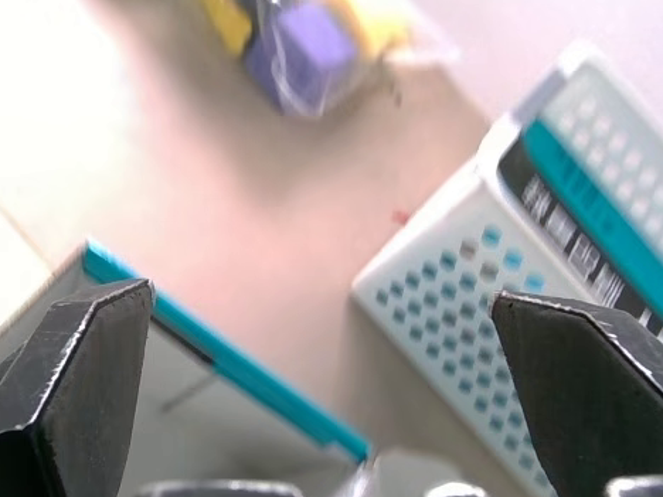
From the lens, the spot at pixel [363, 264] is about 37.4 cm away.
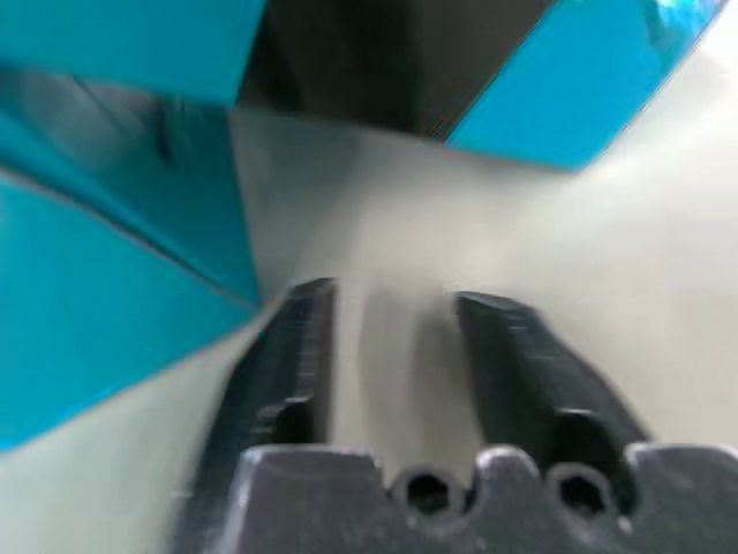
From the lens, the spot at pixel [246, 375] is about 6.7 cm away.
